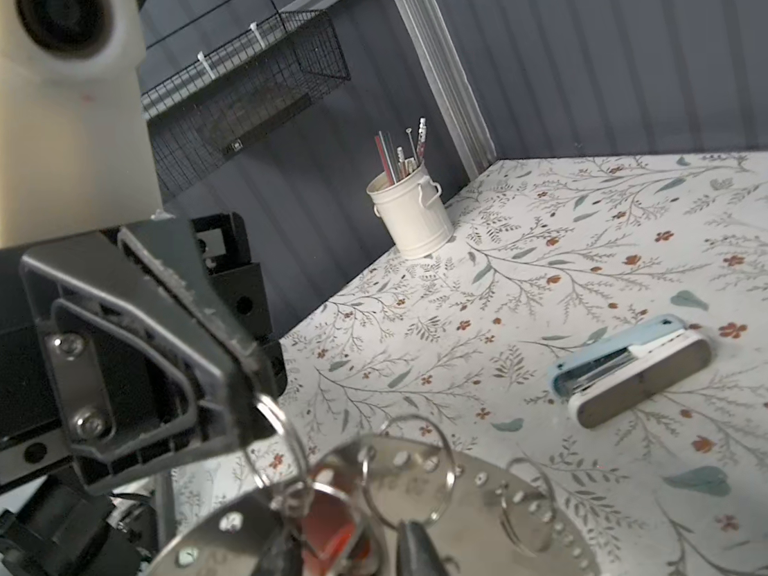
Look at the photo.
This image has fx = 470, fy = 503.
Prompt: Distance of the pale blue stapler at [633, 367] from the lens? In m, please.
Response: 0.332

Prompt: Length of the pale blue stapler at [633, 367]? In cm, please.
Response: 10.1

